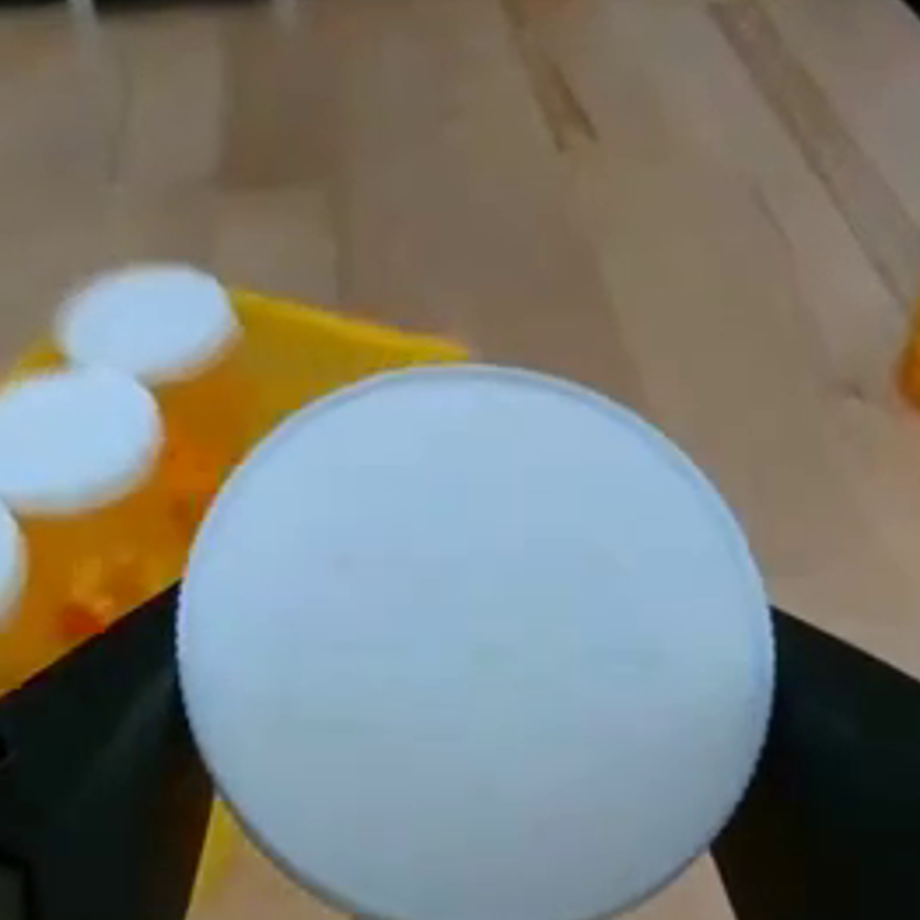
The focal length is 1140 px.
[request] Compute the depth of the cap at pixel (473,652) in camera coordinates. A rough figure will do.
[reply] 8 cm
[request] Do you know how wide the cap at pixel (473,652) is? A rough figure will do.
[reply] 4 cm
